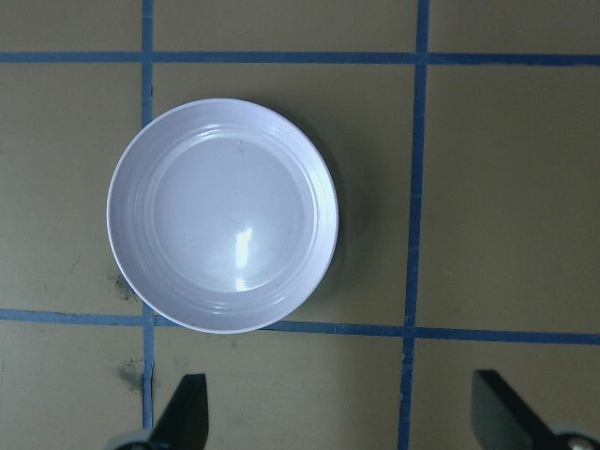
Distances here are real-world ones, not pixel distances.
Question: How much distance lies between the point at (224, 178) and the point at (263, 144), point to point? Round it.
Answer: 5 centimetres

Question: From this vantage point, how far off is the point at (369, 167)? Round it.
Answer: 38 centimetres

Question: Find the distance between the lavender plate at (222, 216) and the camera. Round it.
Answer: 39 centimetres

Question: Is the point at (312, 224) out past 70 centimetres from the camera? Return a boolean.
Answer: false

Question: how far apart the point at (312, 224) and the lavender plate at (222, 216)
Round it.
Answer: 8 centimetres

